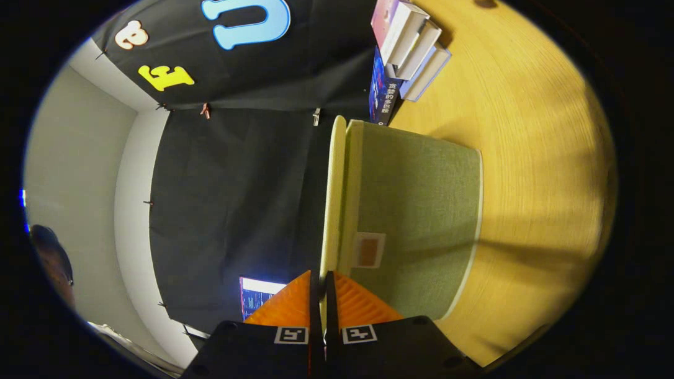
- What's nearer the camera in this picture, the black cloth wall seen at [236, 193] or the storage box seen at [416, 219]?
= storage box
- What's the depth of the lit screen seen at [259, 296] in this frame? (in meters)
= 0.829
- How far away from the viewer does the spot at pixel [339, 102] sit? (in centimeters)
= 101.4
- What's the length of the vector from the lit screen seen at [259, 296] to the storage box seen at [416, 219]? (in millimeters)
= 983
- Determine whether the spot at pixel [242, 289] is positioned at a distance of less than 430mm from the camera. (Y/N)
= N
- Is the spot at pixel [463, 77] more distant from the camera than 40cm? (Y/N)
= N
